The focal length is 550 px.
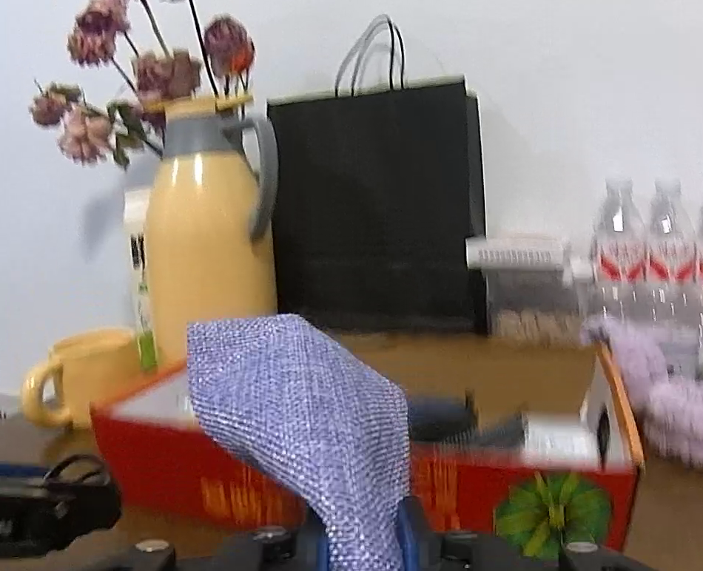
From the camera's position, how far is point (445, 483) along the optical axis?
0.802 feet

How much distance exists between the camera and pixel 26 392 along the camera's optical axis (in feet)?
1.41

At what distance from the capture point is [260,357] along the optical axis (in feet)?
0.50

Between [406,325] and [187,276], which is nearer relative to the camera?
[187,276]

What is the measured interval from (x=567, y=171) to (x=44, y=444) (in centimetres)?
64.3

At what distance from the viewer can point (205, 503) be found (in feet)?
0.98

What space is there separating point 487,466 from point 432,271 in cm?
36.7

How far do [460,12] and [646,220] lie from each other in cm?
34.7

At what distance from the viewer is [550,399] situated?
439 millimetres

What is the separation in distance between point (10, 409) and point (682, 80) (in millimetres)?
1407

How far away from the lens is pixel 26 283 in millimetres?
1004

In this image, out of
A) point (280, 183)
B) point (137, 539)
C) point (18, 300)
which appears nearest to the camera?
point (137, 539)

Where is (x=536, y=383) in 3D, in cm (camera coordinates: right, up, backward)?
(15.7, -8.0, -44.1)

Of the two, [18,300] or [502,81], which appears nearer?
[502,81]

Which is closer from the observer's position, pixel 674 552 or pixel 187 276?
pixel 674 552

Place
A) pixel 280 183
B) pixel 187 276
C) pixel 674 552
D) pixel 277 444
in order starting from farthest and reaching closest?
pixel 280 183
pixel 187 276
pixel 674 552
pixel 277 444

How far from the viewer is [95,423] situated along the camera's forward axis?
32.0 cm

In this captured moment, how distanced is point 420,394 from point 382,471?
36.2 centimetres

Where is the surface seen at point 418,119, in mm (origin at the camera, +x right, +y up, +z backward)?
(70, 181, -573)

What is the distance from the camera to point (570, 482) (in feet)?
0.73

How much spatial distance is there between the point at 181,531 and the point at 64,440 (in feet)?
0.73

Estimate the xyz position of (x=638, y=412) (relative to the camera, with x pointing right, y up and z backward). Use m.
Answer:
(0.245, -0.100, -0.413)

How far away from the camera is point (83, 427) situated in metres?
0.47
